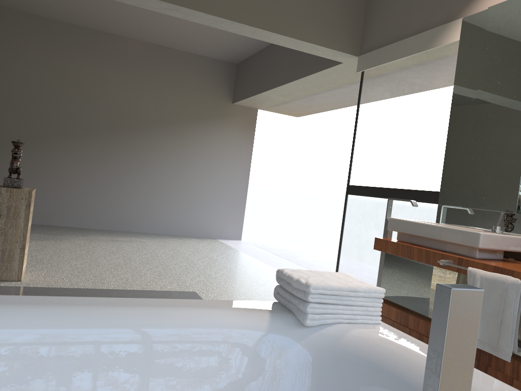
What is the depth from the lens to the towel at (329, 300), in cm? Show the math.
Edge pixels: (274, 293), (383, 301)
Real size across the view ≈ 41.4 cm
Apparent size = √((383 − 274)² + (301 − 293)²) = 109 px
Focal length ≈ 450 px
Depth = focal length × real size / apparent size = 450 × 41.4 / 109 = 170.9 cm
